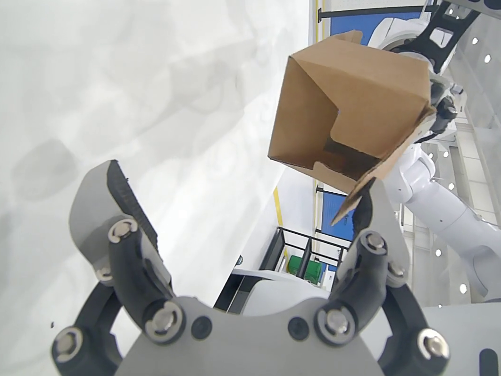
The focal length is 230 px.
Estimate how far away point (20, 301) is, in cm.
12.1
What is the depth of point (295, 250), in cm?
312.4
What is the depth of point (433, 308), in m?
0.390
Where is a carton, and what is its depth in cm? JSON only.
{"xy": [353, 105], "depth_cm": 12.8}
